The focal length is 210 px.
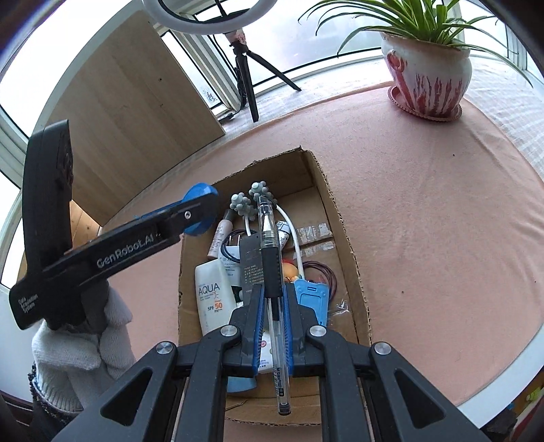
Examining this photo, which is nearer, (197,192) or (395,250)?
(197,192)

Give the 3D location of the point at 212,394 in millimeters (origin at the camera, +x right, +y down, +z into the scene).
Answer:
(-17, 44, 45)

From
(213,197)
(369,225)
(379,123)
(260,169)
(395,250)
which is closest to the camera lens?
(213,197)

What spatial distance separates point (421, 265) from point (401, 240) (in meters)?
0.035

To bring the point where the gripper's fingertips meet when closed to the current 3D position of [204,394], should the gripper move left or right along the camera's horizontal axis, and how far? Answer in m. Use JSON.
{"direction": "left", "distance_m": 0.020}

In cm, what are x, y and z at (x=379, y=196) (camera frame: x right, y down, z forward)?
(13.0, -4.9, 22.8)

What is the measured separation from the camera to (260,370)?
160 millimetres

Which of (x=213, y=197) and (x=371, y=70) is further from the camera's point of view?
(x=371, y=70)

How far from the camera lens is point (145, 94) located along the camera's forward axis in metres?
0.324

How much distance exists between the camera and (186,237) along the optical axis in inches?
9.27

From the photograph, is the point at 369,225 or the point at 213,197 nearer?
the point at 213,197

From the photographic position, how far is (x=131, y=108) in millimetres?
336

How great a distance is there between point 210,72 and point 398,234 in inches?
20.48

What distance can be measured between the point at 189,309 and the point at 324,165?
0.255 metres

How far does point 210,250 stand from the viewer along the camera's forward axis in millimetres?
259

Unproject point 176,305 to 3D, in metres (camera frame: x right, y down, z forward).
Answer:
(-0.143, 0.103, 0.278)

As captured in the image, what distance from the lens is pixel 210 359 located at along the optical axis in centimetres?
6.0

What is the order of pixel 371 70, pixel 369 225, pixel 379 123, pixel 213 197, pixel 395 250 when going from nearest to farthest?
pixel 213 197 < pixel 395 250 < pixel 369 225 < pixel 379 123 < pixel 371 70

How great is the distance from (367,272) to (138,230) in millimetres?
202

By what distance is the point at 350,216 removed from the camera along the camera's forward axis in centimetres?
23.3

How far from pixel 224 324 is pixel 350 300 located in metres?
0.124

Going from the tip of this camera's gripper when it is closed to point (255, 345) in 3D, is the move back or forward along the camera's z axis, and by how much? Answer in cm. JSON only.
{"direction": "back", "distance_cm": 5.7}

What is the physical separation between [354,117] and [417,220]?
0.720ft

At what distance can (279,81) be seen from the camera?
459 mm

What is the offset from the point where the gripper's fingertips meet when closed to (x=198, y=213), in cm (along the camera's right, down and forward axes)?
(-5.7, -5.3, 2.0)

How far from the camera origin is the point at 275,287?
4.60 inches

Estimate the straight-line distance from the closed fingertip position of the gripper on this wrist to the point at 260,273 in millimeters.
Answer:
66
